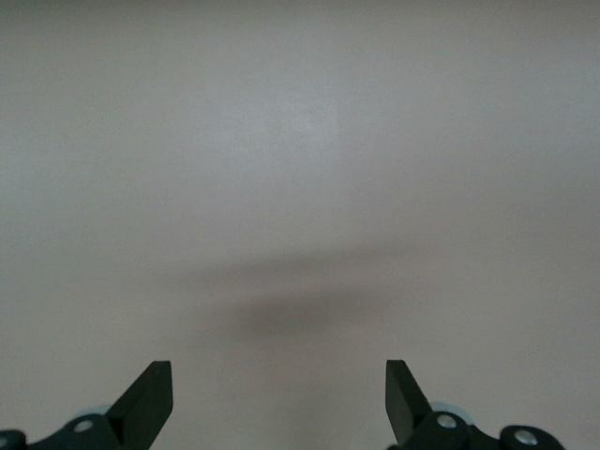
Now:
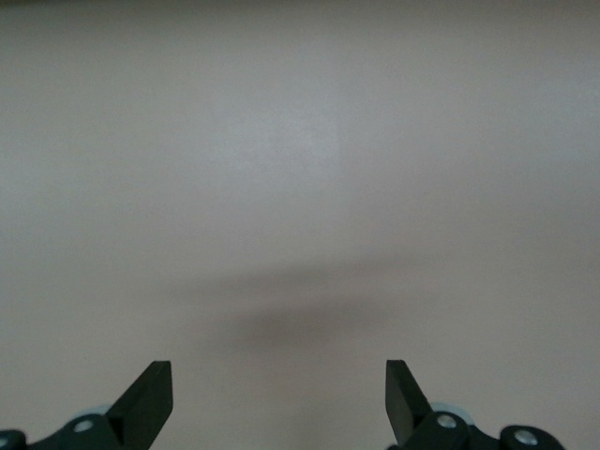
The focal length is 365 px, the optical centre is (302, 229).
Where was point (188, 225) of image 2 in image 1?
[183, 213]
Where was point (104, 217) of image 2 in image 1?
[96, 204]
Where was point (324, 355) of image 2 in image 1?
[323, 345]
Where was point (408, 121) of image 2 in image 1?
[410, 104]
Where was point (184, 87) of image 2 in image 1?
[176, 69]
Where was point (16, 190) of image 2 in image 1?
[3, 177]
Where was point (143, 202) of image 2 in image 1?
[136, 190]
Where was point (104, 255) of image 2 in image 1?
[97, 244]
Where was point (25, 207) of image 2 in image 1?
[14, 195]
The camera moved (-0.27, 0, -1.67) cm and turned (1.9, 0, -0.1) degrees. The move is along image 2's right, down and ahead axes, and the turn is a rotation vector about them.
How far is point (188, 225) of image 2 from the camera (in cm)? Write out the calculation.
Match in image 1: (183, 213)
Lens distortion: small
Corrected for the turn = (183, 213) rotated by (-1.9, 0, 0.1) degrees = (183, 225)
Shift in x = 183 - 188 = -5 px, too small to triangulate
Estimated depth ≈ 58.2 cm
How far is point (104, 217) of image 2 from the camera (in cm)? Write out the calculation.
Match in image 1: (96, 204)
Lens distortion: small
Corrected for the turn = (96, 204) rotated by (-1.9, 0, 0.1) degrees = (96, 216)
Shift in x = 96 - 104 = -8 px, too small to triangulate
Estimated depth ≈ 57.6 cm
